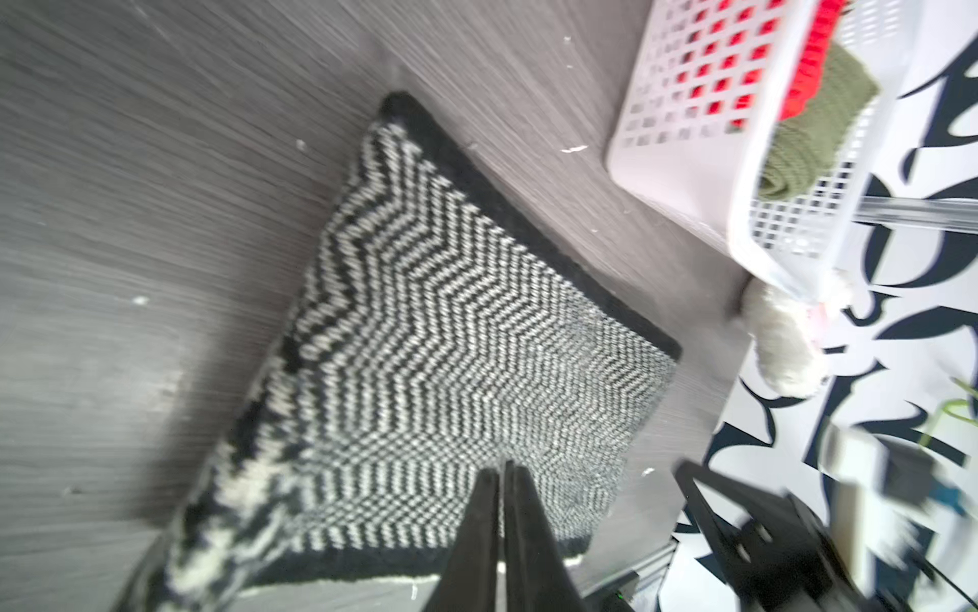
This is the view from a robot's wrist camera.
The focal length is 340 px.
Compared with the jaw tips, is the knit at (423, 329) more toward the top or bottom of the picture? top
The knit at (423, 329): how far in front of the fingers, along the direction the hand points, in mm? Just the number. 89
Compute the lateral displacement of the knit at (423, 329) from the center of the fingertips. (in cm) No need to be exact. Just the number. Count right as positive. -4
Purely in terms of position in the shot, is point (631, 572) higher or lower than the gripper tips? lower
